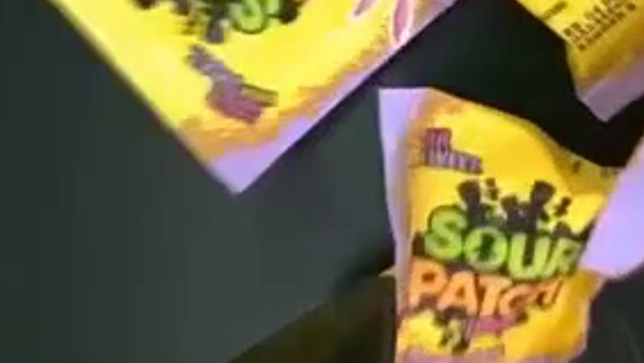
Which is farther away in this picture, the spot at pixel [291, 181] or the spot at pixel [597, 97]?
the spot at pixel [291, 181]

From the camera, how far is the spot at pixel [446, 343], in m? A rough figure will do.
about 0.16 m

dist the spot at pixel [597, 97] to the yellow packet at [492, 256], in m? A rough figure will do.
about 0.04 m

